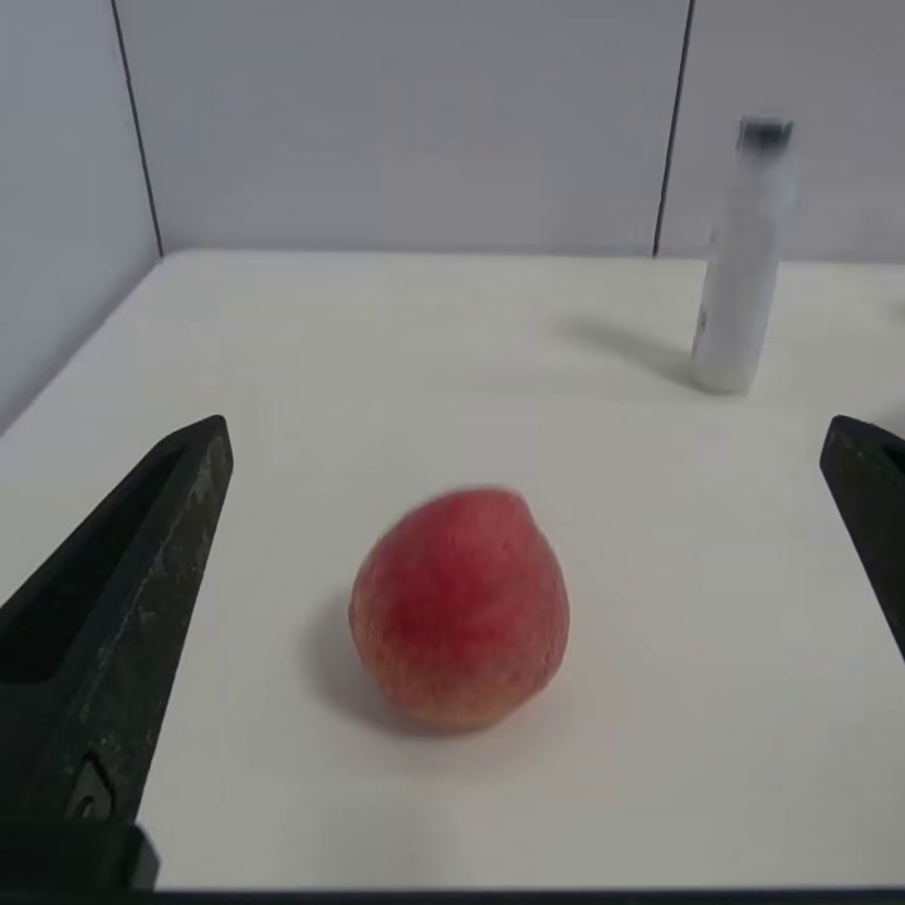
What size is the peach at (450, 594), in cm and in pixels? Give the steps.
True size ≈ 7.0 cm
Edges: (406, 514), (514, 709)
Size in the image = √((514 − 406)² + (709 − 514)²) = 223 px
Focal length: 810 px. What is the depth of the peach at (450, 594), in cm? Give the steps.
Distance = focal length × true size / size in the image = 810 × 7.0 / 223 = 25.4 cm
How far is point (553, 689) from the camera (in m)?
0.290
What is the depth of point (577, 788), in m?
0.256
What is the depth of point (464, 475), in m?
0.399
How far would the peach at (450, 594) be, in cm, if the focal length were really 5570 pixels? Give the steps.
Distance = focal length × true size / size in the image = 5570 × 7.0 / 223 = 174.8 cm
